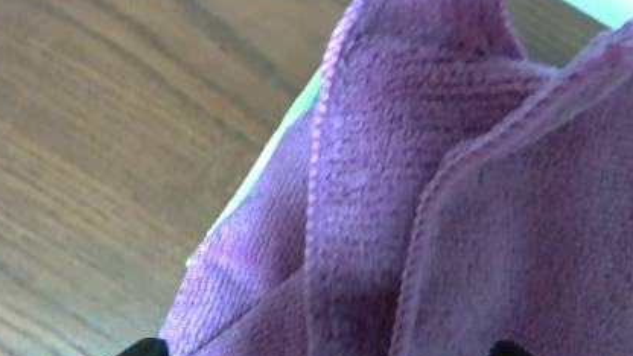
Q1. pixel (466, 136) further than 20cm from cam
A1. Nope.

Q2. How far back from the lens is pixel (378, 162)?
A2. ~10.7cm.

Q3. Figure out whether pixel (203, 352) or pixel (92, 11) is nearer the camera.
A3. Pixel (203, 352).

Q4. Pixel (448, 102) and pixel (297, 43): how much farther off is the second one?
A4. ~13.7cm.

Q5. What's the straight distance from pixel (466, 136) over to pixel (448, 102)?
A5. ~0.8cm.

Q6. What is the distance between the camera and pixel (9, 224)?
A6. ~21.0cm.

